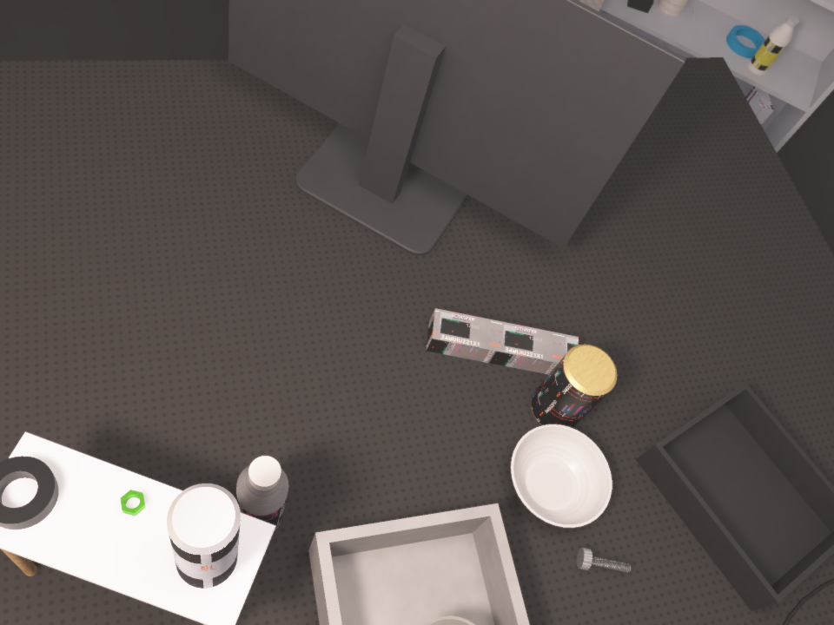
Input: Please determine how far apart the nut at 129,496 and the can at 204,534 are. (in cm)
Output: Around 16.0 cm
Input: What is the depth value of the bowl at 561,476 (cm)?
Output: Around 96.7 cm
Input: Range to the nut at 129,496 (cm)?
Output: Around 69.9 cm
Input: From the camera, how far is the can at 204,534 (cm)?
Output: Around 57.5 cm
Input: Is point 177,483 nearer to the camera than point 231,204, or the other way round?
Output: Point 177,483
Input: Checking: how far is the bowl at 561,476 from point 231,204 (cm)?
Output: Around 56.2 cm
